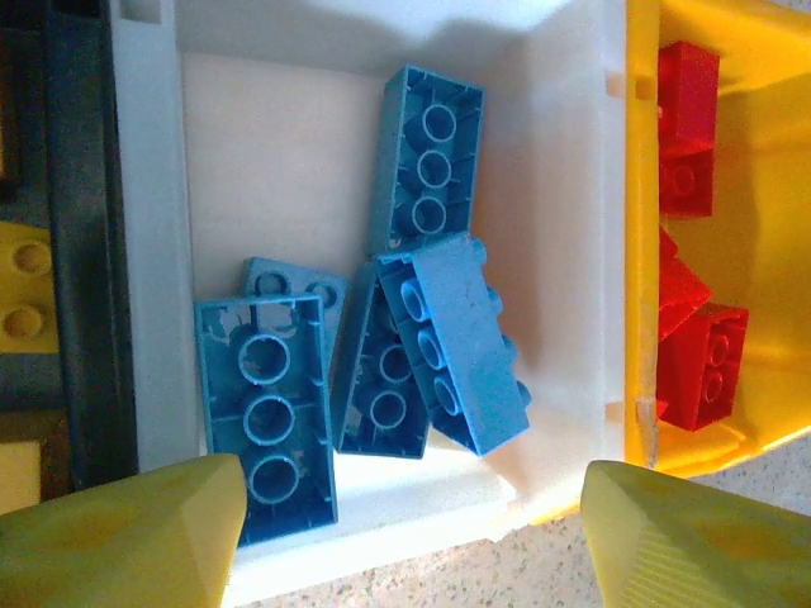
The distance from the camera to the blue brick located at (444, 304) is 5.4 inches.
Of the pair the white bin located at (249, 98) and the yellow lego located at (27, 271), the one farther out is the white bin.
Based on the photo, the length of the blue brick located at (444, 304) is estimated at 2.4 inches.
